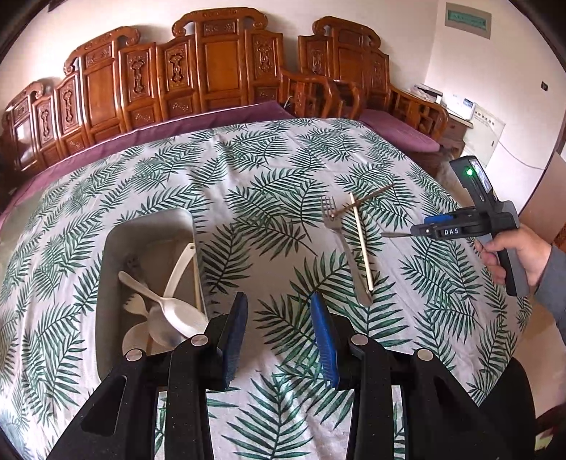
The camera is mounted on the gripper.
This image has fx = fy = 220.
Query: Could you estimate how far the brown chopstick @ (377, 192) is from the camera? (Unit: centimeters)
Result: 39.0
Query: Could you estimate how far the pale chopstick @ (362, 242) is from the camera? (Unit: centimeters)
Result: 30.3
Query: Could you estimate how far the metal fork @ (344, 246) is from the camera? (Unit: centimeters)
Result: 29.7
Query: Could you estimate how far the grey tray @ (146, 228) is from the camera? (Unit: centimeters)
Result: 25.5
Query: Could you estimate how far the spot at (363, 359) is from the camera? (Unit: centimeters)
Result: 6.8
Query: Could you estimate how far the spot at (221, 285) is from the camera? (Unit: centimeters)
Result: 24.8
